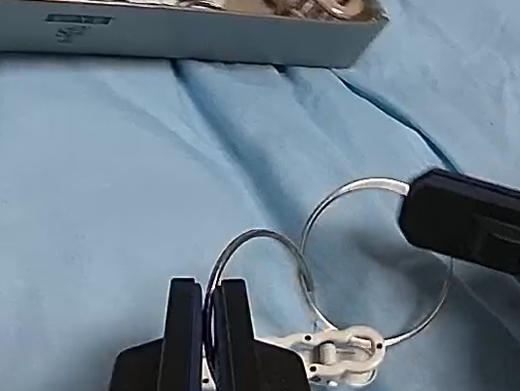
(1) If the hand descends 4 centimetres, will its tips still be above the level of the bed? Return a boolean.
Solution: false
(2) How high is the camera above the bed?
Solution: around 13.4 centimetres
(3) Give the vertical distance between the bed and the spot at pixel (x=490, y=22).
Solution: around 3.5 centimetres
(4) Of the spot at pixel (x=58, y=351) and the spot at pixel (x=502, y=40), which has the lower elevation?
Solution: the spot at pixel (x=58, y=351)
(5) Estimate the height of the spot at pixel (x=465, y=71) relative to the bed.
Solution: around 1.8 centimetres
